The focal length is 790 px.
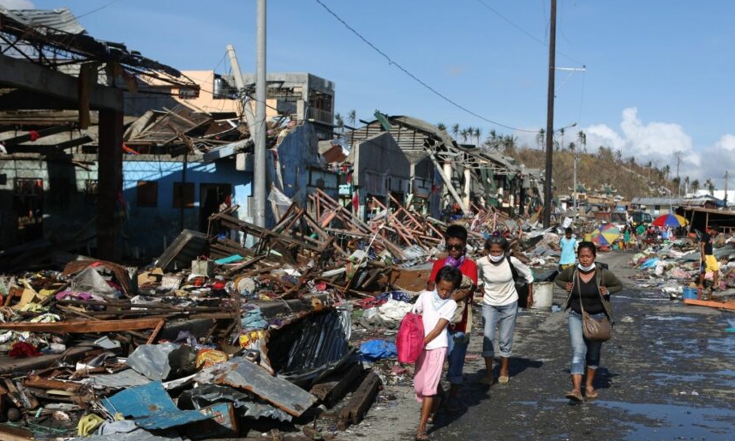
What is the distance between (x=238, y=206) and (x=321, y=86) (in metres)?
41.3

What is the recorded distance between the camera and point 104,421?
684 centimetres

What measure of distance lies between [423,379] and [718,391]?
407 cm

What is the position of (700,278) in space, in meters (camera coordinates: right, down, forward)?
(9.08, 1.59, 21.49)

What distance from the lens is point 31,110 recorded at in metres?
22.9

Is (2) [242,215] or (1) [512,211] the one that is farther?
(1) [512,211]

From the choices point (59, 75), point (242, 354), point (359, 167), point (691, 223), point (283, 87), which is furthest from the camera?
point (283, 87)

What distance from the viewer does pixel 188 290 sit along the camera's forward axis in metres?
15.5

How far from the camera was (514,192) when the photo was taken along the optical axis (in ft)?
198

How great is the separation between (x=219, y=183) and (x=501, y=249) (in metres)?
15.8

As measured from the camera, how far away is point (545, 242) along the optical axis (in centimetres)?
3695

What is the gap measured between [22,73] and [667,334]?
1372 cm

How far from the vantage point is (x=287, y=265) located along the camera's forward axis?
18.3 m

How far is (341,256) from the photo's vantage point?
66.7 ft

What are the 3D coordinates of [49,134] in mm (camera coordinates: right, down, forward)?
(-9674, -2604, 23831)

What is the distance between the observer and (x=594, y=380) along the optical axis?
9.63m

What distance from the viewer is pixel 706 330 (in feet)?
47.6

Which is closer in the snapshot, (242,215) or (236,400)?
(236,400)

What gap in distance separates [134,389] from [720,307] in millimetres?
14807

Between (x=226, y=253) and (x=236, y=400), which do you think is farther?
(x=226, y=253)

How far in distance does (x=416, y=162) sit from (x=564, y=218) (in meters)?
21.4

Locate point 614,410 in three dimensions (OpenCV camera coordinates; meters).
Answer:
(2.53, 1.94, 8.07)

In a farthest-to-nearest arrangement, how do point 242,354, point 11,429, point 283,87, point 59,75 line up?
point 283,87 → point 59,75 → point 242,354 → point 11,429
